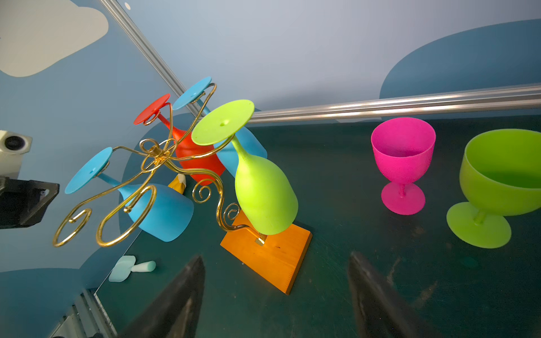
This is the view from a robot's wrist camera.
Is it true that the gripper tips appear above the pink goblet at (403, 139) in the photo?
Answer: no
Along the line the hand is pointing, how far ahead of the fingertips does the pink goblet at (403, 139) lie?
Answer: around 248 mm
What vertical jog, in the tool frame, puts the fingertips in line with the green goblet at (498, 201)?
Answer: 60 mm down
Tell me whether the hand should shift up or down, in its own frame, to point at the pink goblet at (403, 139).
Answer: down
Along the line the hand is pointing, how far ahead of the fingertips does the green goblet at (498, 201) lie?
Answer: around 112 mm
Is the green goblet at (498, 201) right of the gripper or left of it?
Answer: right
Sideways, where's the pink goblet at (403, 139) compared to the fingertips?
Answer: 235 mm right
